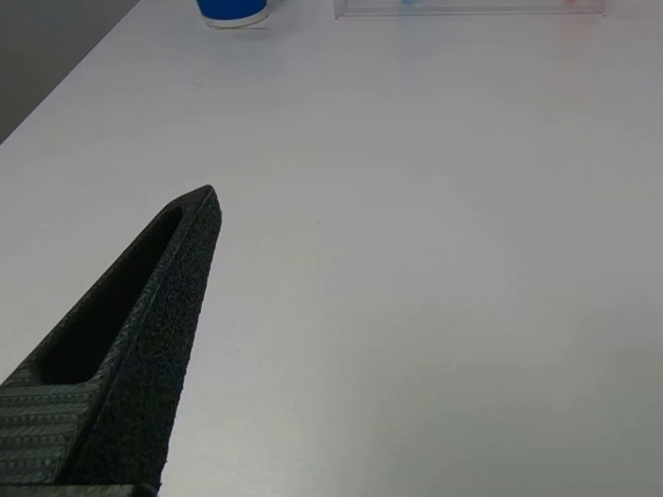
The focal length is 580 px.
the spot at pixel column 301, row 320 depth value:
11 in
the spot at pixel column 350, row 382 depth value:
10 in
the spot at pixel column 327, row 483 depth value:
8 in
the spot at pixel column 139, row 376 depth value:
3 in
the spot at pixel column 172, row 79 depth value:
18 in
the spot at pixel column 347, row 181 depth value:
13 in
